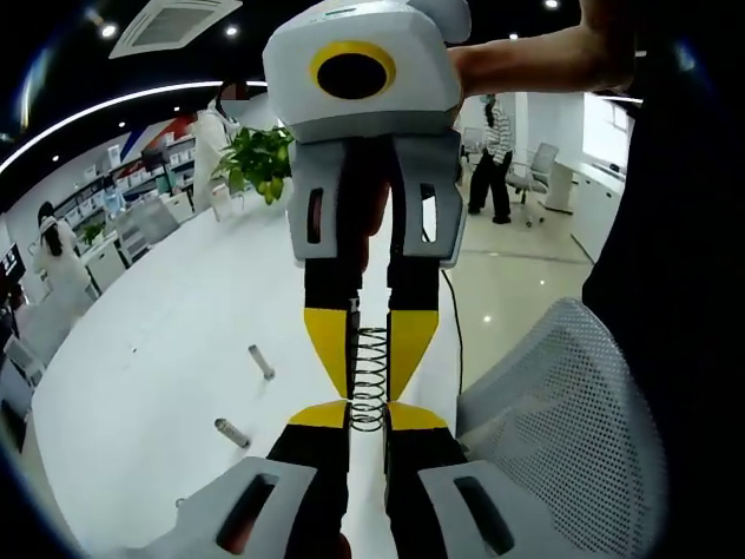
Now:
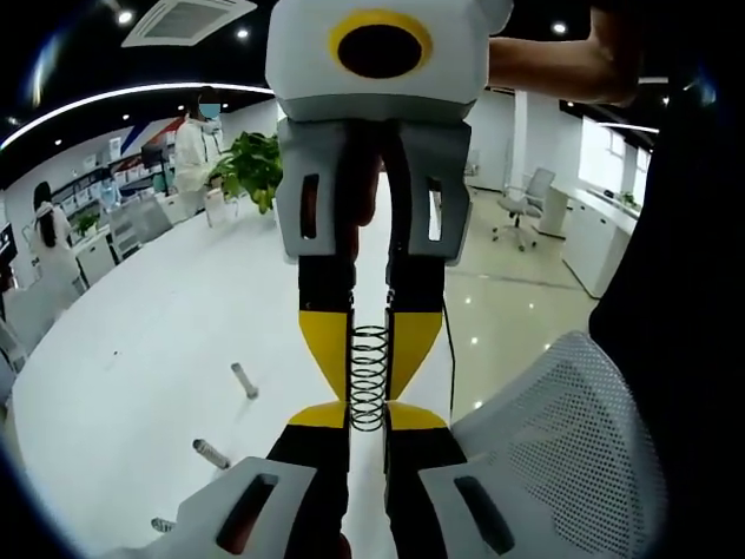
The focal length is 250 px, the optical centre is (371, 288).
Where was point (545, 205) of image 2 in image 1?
[550, 180]
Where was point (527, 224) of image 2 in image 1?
[534, 200]
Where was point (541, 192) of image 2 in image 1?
[546, 168]
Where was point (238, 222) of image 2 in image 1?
[246, 214]
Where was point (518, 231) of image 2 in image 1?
[524, 207]
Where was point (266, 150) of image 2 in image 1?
[268, 143]
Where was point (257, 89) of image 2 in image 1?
[253, 82]
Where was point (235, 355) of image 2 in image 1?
[251, 338]
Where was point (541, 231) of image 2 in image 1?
[548, 207]
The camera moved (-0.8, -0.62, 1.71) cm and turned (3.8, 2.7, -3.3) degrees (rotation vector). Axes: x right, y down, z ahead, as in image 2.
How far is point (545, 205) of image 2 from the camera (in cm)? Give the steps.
Same point in image 1: (550, 180)
Lens distortion: too large to triangulate
Depth by eye ≈ 256.5 cm
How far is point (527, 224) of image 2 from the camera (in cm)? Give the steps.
Same point in image 1: (534, 200)
Lens distortion: too large to triangulate
Depth by eye ≈ 319.3 cm
